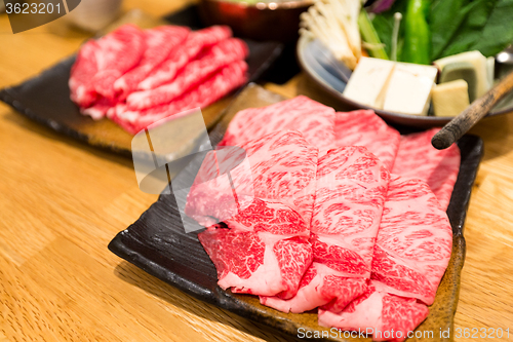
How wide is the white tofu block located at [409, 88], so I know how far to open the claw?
Around 3.8 cm.
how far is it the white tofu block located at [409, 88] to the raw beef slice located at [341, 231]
Around 16.5 cm.
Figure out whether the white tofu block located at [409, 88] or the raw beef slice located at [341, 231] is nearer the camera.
The raw beef slice.
